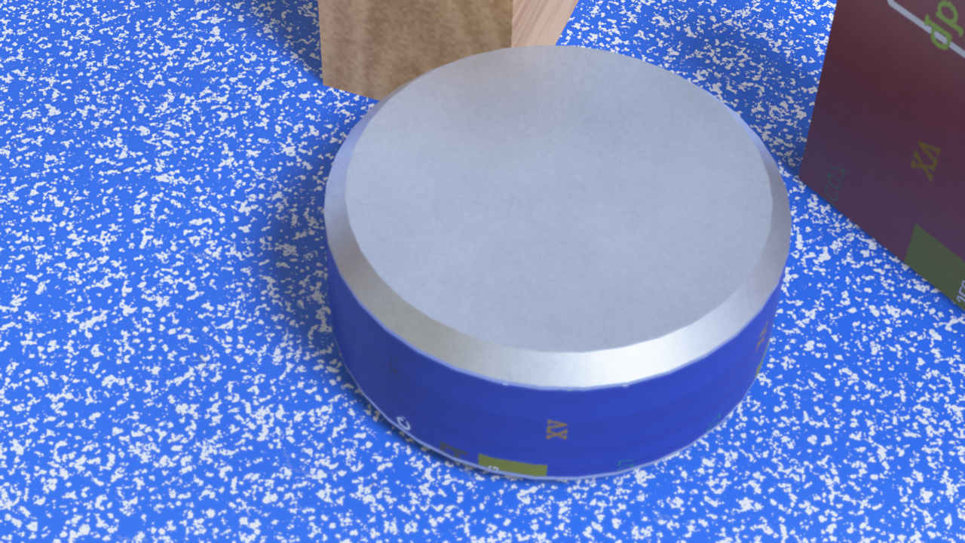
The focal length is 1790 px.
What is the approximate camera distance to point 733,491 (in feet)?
1.058

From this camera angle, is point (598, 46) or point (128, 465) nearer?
point (128, 465)

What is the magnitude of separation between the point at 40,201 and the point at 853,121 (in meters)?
0.165

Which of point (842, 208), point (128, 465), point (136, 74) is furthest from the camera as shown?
point (136, 74)

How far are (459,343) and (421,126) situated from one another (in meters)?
0.051

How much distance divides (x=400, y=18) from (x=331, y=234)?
68 millimetres

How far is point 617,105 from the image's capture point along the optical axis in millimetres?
338

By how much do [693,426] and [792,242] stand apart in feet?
0.200

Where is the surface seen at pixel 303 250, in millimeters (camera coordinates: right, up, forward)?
(-36, 4, 359)

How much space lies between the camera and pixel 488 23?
361mm

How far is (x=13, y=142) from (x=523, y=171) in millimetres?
119

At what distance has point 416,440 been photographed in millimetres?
323

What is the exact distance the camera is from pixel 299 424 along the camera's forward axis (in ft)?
1.084

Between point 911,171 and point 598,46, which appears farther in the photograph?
point 598,46

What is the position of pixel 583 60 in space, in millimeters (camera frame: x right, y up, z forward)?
(20, 41, 346)

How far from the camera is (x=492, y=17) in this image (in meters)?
0.359

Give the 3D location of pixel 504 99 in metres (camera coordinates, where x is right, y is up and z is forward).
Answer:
(0.004, 0.032, 0.338)

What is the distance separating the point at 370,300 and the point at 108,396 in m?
0.059

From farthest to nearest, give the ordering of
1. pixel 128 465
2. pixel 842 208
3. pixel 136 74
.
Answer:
pixel 136 74, pixel 842 208, pixel 128 465

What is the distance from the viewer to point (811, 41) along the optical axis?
404 millimetres

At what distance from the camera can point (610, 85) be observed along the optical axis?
1.120 feet

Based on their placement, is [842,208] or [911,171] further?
[842,208]

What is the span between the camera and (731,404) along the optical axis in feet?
1.070
